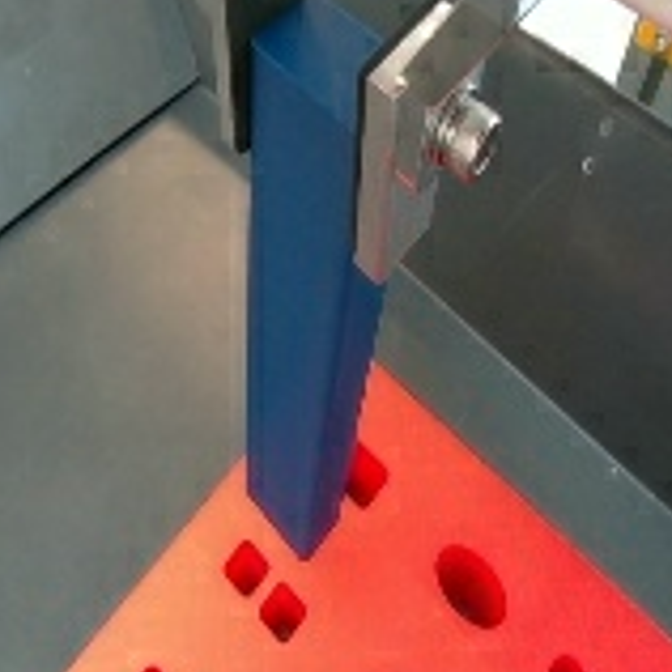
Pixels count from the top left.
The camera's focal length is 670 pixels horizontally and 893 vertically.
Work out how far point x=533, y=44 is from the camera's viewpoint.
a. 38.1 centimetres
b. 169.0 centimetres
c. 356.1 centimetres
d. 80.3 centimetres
a
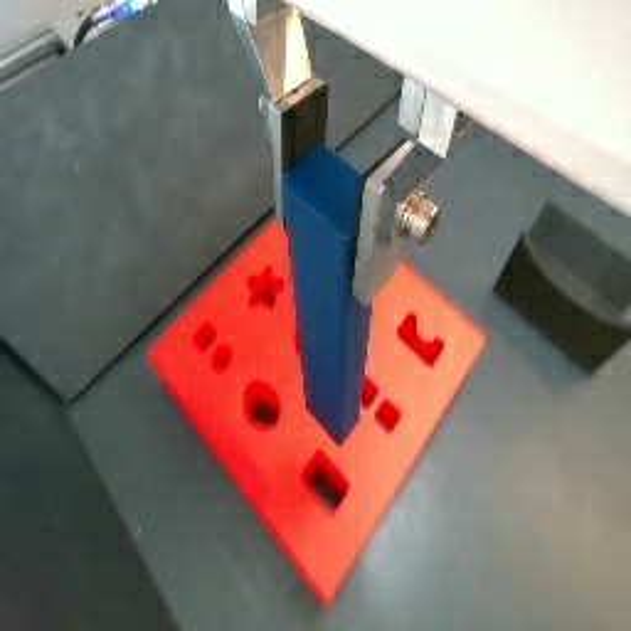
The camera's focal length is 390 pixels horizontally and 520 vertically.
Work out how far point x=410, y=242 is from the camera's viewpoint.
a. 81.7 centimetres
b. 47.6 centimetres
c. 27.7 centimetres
b
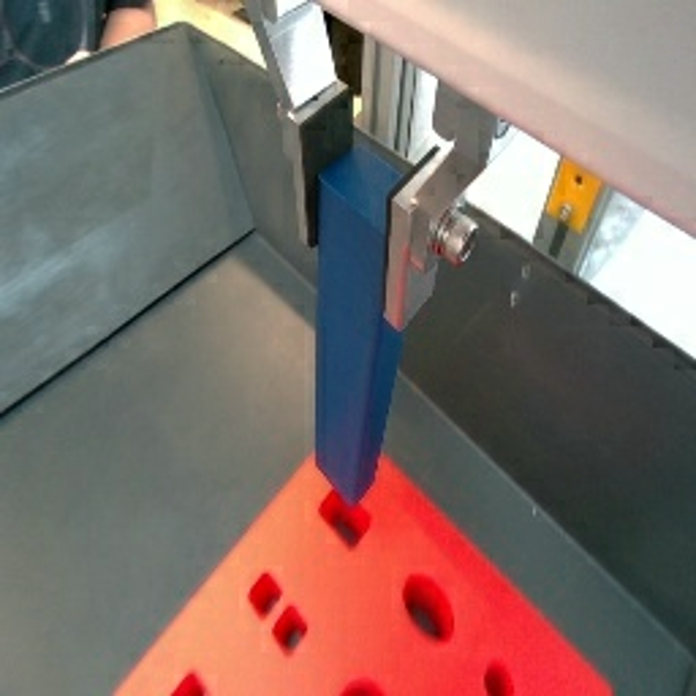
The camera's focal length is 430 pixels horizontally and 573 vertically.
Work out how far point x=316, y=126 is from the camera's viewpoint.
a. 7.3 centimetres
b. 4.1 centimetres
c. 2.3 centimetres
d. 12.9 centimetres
d
